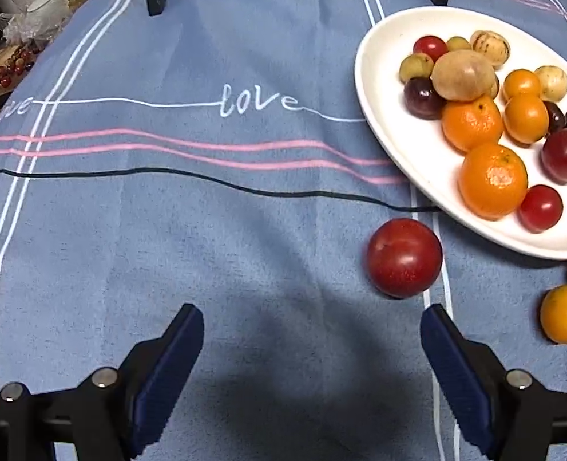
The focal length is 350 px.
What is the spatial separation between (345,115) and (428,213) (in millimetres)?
94

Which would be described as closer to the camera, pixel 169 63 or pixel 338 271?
pixel 338 271

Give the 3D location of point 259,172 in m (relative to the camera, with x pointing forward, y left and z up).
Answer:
(0.221, 0.015, 0.037)

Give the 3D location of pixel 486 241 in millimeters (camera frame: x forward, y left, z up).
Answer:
(200, -131, -9)

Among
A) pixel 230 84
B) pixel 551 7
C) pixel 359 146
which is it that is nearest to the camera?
pixel 359 146

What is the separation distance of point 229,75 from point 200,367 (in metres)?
0.213

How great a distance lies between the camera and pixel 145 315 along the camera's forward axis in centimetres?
18.5

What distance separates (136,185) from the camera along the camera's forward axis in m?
0.216

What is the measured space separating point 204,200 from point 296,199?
5.6cm

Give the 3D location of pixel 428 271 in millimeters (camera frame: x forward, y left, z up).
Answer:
(165, -72, -21)

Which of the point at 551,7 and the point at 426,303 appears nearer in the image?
the point at 426,303

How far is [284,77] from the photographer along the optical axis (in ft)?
0.842

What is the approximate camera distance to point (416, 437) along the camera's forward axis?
15.3 centimetres

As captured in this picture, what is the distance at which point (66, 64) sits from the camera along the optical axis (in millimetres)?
272

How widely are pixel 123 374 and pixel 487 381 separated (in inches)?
3.58

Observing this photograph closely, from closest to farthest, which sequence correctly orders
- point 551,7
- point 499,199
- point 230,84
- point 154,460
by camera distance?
point 154,460
point 499,199
point 230,84
point 551,7

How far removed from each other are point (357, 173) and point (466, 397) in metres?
0.165

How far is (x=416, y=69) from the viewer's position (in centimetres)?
22.8

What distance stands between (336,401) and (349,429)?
0.017m

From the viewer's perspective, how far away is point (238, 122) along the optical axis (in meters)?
0.238

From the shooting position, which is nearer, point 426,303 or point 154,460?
point 154,460

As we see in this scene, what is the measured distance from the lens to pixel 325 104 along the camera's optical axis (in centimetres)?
24.8

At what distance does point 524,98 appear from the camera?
20.3 centimetres
